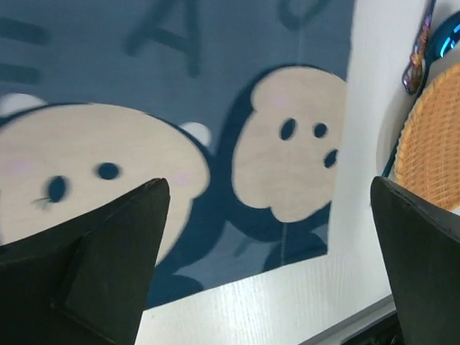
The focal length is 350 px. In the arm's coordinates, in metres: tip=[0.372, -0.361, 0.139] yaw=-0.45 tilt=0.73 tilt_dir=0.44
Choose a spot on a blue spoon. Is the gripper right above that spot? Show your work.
Blue spoon: at (446, 37)
Going straight down, the gripper lands at: (190, 121)
Error right in the image ≈ 0.237 m
Error up in the image ≈ 0.049 m
Image right, in the arm's axes = (cos(yaw), sin(yaw)) = (cos(-0.45), sin(-0.45)) = (0.900, -0.435)
Image up, in the arm's axes = (-sin(yaw), cos(yaw)) = (0.435, 0.900)
Move = error right * image right + error up * image up = 0.237 * (0.900, -0.435) + 0.049 * (0.435, 0.900) = (0.235, -0.059) m
New position = tip + move = (0.372, -0.361) + (0.235, -0.059) = (0.607, -0.420) m
Length of the move = sqrt(0.235^2 + (-0.059)^2) = 0.242 m
Lined up (within 0.02 m)? 0.242 >= 0.02, so no
